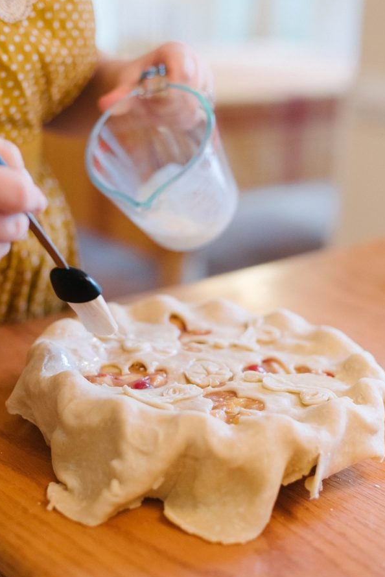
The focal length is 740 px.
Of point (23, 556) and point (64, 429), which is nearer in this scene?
point (23, 556)

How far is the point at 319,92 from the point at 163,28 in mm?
1660

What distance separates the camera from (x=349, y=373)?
0.60 m

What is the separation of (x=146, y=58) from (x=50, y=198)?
202mm

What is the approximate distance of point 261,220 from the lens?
315 cm

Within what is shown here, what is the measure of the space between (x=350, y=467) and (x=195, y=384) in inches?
5.0

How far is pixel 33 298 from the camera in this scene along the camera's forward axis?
85 centimetres

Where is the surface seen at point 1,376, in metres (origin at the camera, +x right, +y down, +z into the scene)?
(-0.17, 0.08, 0.67)

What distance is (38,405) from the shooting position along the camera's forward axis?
1.78 feet

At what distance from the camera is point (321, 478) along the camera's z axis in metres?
0.48

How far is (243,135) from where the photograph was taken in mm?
2289

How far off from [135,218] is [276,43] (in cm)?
304

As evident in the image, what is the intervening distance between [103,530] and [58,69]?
0.52 meters

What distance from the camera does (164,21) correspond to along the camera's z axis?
12.8 ft

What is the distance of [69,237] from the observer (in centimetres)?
91

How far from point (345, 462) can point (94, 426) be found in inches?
6.8

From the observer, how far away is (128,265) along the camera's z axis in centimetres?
278

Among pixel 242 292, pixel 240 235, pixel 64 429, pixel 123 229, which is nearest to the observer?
pixel 64 429

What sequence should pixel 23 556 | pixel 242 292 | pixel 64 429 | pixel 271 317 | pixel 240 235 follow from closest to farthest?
pixel 23 556 < pixel 64 429 < pixel 271 317 < pixel 242 292 < pixel 240 235

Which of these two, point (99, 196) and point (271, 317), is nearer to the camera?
point (271, 317)

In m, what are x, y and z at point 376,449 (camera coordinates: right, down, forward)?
(0.13, 0.11, 0.52)

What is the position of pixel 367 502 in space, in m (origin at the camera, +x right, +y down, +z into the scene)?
(0.12, 0.14, 0.49)

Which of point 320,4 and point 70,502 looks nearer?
point 70,502
